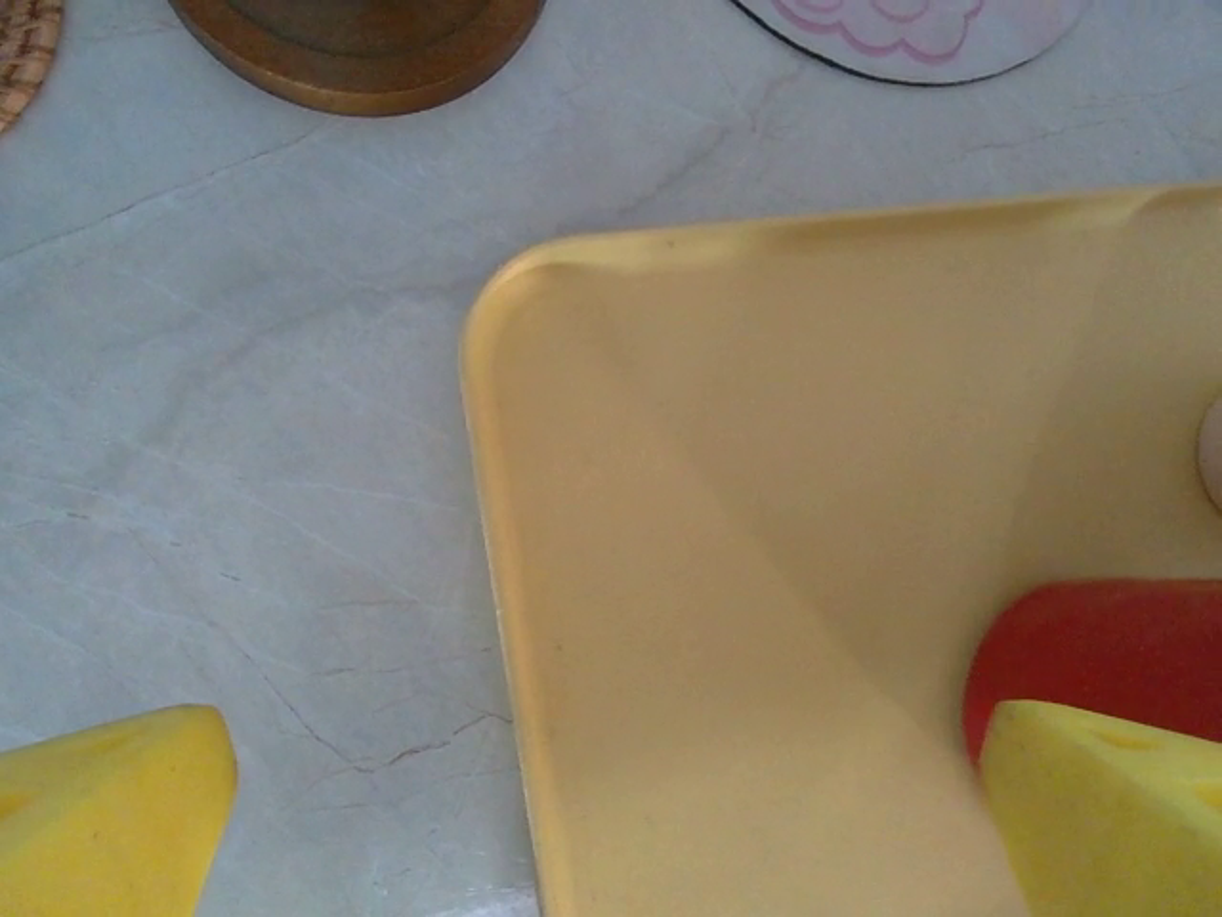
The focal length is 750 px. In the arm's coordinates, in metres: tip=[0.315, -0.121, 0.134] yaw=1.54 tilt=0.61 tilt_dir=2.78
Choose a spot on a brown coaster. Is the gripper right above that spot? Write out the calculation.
Brown coaster: at (333, 56)
Spot straight below the gripper: (514, 641)
Error right in the image ~ -0.051 m
Error up in the image ~ 0.154 m
Image right, in the arm's axes = (cos(yaw), sin(yaw)) = (cos(1.54), sin(1.54)) = (0.031, 1.000)
Image up, in the arm's axes = (-sin(yaw), cos(yaw)) = (-1.000, 0.031)
Move = error right * image right + error up * image up = -0.051 * (0.031, 1.000) + 0.154 * (-1.000, 0.031) = (-0.156, -0.046) m
Goal = tip + move = (0.315, -0.121) + (-0.156, -0.046) = (0.159, -0.167) m
Distance to move = sqrt((-0.156)**2 + (-0.046)**2) = 0.163 m
Lined up (within 0.02 m)? 0.163 >= 0.02, so no
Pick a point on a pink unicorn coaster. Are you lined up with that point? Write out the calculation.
Pink unicorn coaster: at (930, 42)
Spot straight below the gripper: (514, 641)
Error right in the image ~ 0.132 m
Error up in the image ~ 0.186 m
Image right, in the arm's axes = (cos(yaw), sin(yaw)) = (cos(1.54), sin(1.54)) = (0.031, 1.000)
Image up, in the arm's axes = (-sin(yaw), cos(yaw)) = (-1.000, 0.031)
Move = error right * image right + error up * image up = 0.132 * (0.031, 1.000) + 0.186 * (-1.000, 0.031) = (-0.182, 0.138) m
Goal = tip + move = (0.315, -0.121) + (-0.182, 0.138) = (0.133, 0.017) m
Distance to move = sqrt((-0.182)**2 + 0.138**2) = 0.228 m
Lined up (within 0.02 m)? 0.228 >= 0.02, so no
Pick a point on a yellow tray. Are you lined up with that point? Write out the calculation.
Yellow tray: at (783, 453)
Spot straight below the gripper: (514, 641)
Error right in the image ~ 0.078 m
Error up in the image ~ 0.051 m
Image right, in the arm's axes = (cos(yaw), sin(yaw)) = (cos(1.54), sin(1.54)) = (0.031, 1.000)
Image up, in the arm's axes = (-sin(yaw), cos(yaw)) = (-1.000, 0.031)
Move = error right * image right + error up * image up = 0.078 * (0.031, 1.000) + 0.051 * (-1.000, 0.031) = (-0.049, 0.080) m
Goal = tip + move = (0.315, -0.121) + (-0.049, 0.080) = (0.266, -0.041) m
Distance to move = sqrt((-0.049)**2 + 0.080**2) = 0.094 m
Lined up (within 0.02 m)? 0.094 >= 0.02, so no
